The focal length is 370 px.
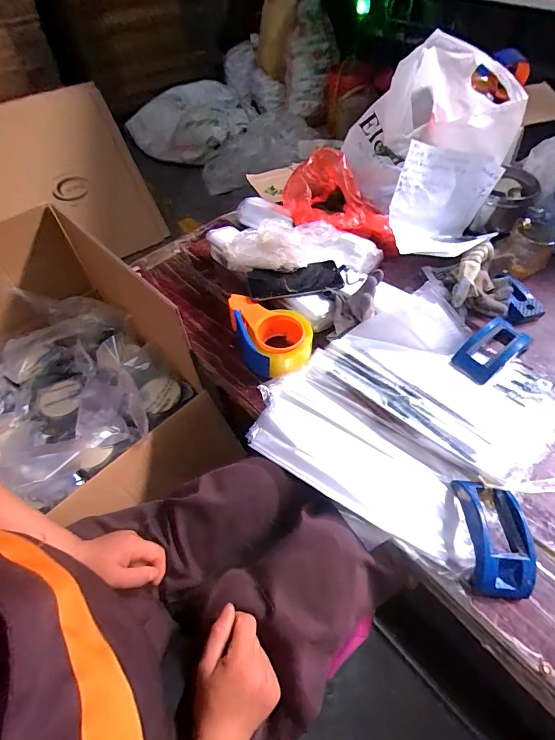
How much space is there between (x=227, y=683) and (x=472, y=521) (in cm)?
32.1

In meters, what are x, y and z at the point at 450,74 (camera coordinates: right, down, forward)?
(0.308, -0.525, 0.655)

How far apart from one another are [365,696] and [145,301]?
1.086m

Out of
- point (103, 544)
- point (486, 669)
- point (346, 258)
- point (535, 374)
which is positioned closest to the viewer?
point (103, 544)

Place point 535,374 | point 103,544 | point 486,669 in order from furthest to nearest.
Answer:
point 486,669 > point 535,374 > point 103,544

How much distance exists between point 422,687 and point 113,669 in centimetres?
93.3

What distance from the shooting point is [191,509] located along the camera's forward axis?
51.5cm

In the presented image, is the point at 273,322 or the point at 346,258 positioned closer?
the point at 273,322

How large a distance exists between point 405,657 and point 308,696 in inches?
26.77

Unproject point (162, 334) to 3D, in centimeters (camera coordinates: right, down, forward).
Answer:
(-29.6, -9.1, 94.7)

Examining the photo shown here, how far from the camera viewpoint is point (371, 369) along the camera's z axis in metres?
0.557

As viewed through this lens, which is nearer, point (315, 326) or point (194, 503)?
point (194, 503)

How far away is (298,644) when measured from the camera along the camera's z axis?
0.395 meters

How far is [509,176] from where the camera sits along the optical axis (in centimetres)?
77.3

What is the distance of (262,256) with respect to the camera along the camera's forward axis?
0.665 m

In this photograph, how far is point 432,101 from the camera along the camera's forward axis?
0.756 metres

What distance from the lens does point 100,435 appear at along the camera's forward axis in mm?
691

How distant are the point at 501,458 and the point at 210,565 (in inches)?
15.91

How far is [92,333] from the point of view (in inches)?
34.98

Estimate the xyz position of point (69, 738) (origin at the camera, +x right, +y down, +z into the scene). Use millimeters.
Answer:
(-107, 190, 190)

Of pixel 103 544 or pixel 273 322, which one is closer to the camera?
pixel 103 544

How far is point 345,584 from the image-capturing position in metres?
0.423

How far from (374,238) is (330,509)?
0.514 metres
